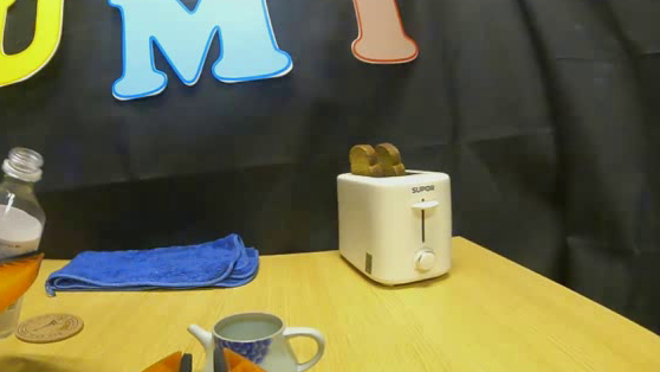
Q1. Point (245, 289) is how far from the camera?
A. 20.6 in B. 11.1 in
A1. A.

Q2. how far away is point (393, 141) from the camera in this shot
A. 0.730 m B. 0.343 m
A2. A.

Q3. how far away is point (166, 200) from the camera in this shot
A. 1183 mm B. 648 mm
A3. B.

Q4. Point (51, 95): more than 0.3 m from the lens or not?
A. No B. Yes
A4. B.

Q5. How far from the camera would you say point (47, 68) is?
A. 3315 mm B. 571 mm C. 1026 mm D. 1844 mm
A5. B.

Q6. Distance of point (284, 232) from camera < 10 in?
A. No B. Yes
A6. A.

